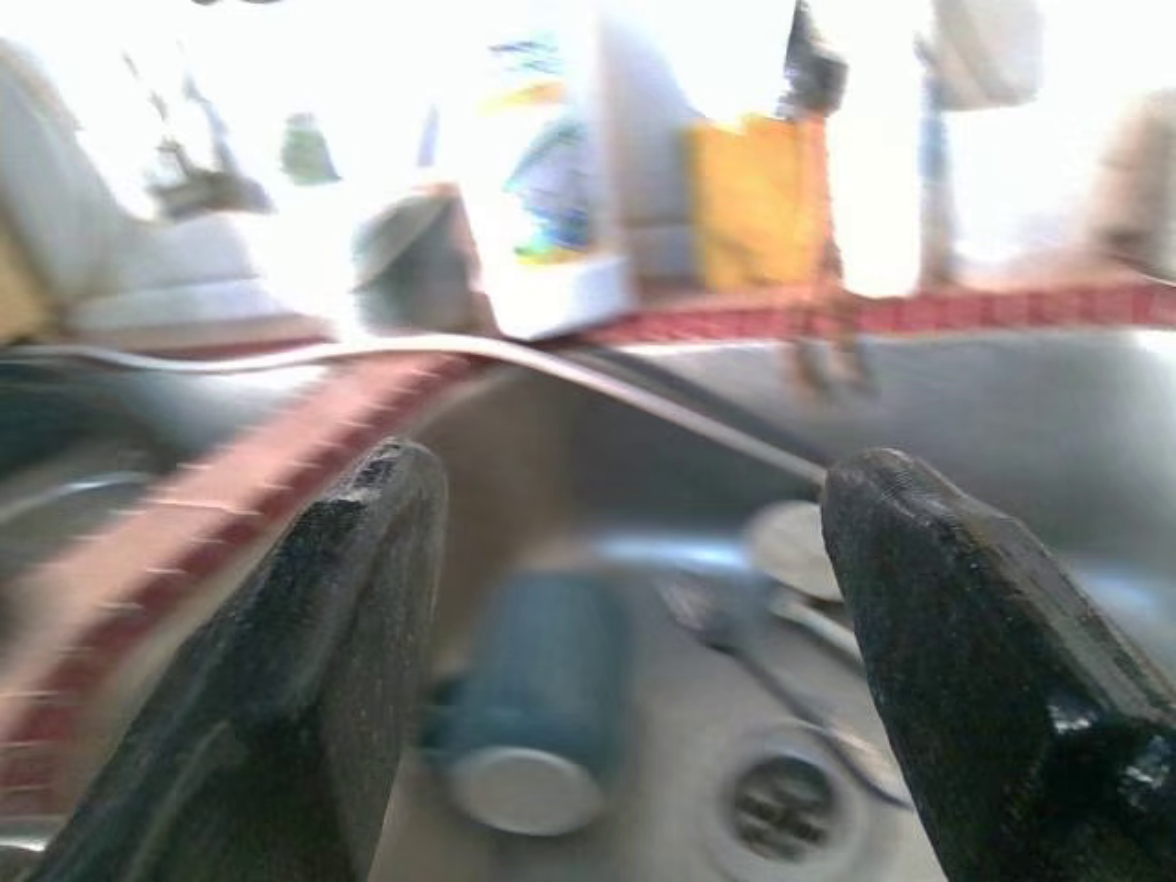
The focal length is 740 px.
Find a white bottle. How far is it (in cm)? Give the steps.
Location: (528, 114)
Endpoints: (458, 178), (602, 158)
Span in the image = sqrt((602 - 458)^2 + (178 - 158)^2) = 145 px
Real span ≈ 7.9 cm
Distance from the camera = focal length * real span / span in the image = 740 * 7.9 / 145 = 40.3 cm
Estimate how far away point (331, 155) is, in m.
0.491
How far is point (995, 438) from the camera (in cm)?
36.5
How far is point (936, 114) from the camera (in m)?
0.332
